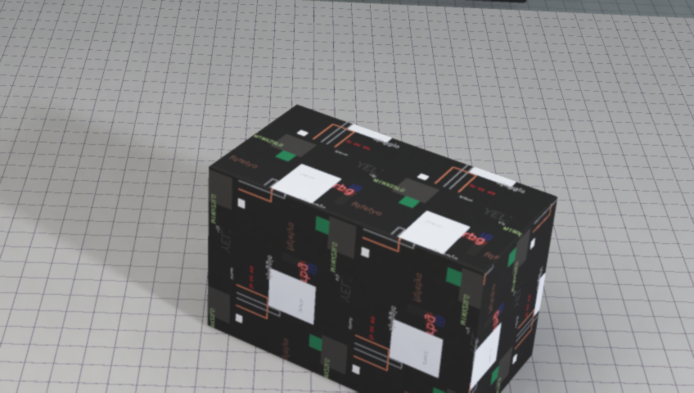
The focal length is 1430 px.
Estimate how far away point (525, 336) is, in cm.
60.0
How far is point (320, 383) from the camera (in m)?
0.60
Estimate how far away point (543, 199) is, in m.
0.57
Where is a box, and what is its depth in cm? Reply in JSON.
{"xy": [375, 258], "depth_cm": 55.3}
